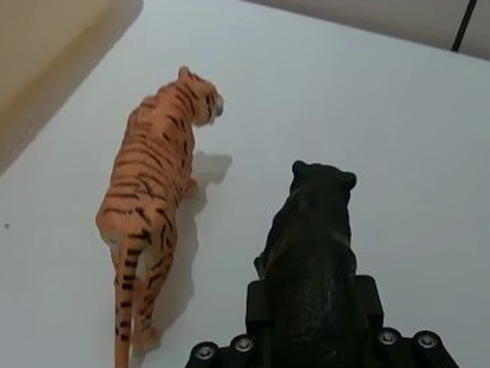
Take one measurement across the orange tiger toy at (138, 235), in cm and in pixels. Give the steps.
True span ≈ 2.5 cm
Endpoints: (98, 224), (175, 246)
Span in pixels = sqrt((175 - 98)^2 + (246 - 224)^2) = 80 px
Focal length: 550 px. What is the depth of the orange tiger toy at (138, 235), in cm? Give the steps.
Depth = focal length * true span / span in pixels = 550 * 2.5 / 80 = 17.2 cm
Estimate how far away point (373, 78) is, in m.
0.326
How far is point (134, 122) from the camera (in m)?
0.194
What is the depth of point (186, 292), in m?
0.205
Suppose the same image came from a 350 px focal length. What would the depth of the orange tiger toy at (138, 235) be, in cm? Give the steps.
Depth = focal length * true span / span in pixels = 350 * 2.5 / 80 = 10.9 cm
